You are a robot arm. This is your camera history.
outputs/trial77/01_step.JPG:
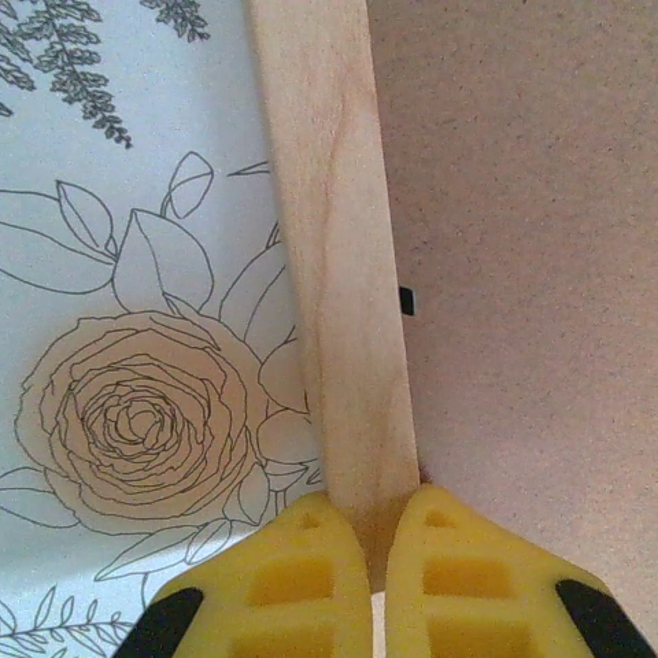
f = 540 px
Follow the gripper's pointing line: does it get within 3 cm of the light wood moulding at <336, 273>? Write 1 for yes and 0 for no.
0
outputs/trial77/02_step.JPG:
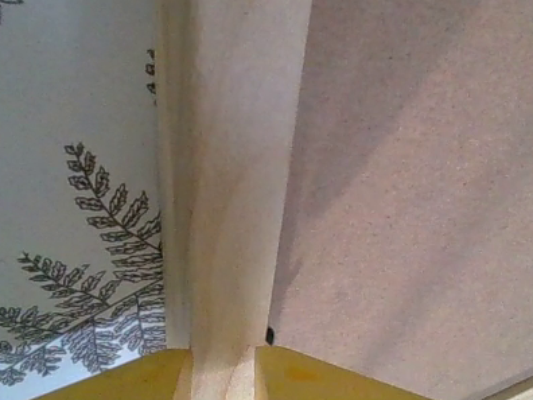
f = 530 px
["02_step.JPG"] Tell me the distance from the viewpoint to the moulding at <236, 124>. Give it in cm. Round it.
7 cm.
